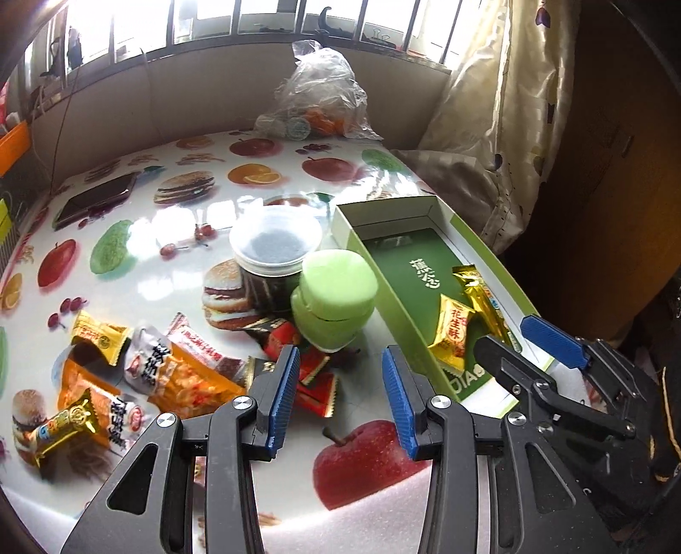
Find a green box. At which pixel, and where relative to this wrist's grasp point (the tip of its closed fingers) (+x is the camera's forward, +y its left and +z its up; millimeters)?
(481,250), offset (138, -165, 76)

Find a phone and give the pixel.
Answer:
(98, 200)

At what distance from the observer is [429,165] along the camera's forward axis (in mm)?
592

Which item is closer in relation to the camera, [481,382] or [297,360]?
[297,360]

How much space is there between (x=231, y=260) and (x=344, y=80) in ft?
1.199

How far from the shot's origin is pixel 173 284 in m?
0.214

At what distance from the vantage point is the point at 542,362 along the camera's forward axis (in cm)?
20.9

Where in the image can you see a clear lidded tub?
(276, 250)

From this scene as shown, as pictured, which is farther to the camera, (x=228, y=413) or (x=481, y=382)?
(x=481, y=382)

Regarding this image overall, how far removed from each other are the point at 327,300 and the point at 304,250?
46 millimetres

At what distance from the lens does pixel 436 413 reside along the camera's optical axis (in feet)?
0.238

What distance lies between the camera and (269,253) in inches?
6.92

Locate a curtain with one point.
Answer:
(489,128)

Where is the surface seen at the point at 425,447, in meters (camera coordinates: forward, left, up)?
(0.064, -0.026, -0.048)

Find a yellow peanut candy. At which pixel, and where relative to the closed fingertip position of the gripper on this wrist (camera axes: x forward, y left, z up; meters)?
[453, 337], offset (0.070, -0.097, -0.008)

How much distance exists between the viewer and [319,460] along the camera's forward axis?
0.494ft

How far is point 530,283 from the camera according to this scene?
78.2 cm

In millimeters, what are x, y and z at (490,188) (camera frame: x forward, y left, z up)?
(560, -394, 253)

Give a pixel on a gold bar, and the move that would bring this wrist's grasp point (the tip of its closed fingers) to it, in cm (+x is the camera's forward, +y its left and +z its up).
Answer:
(482, 298), offset (10.0, -14.3, 2.3)

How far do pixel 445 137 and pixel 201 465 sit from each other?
0.825m

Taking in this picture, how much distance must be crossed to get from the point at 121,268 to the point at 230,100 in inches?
17.08

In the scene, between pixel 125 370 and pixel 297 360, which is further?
pixel 125 370

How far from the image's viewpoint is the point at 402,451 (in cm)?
16.1
